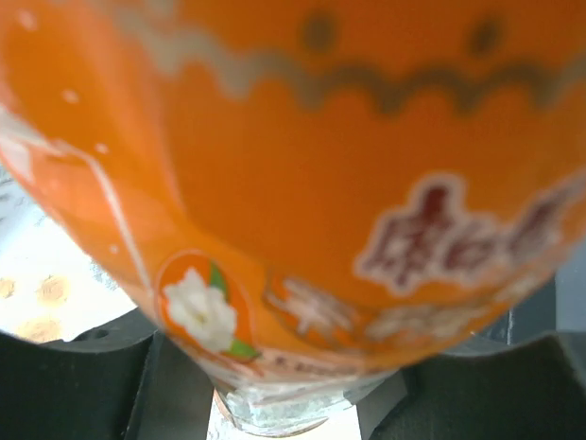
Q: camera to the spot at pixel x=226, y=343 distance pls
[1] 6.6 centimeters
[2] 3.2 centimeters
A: [1] 6.6 centimeters
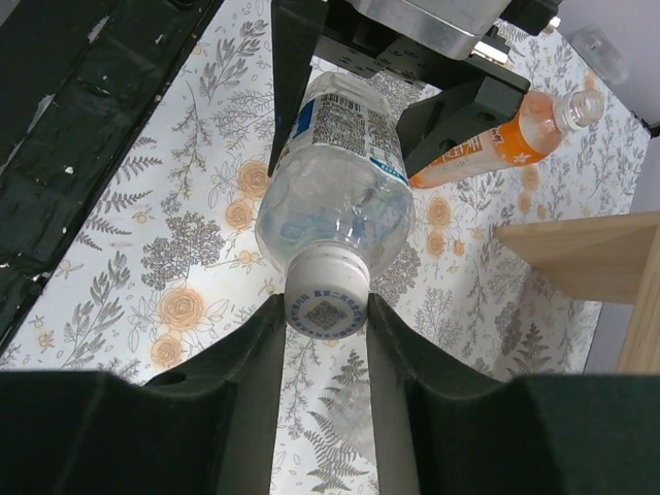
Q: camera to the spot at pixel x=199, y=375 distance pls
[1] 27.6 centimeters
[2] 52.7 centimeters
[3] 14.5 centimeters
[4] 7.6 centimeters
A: [4] 7.6 centimeters
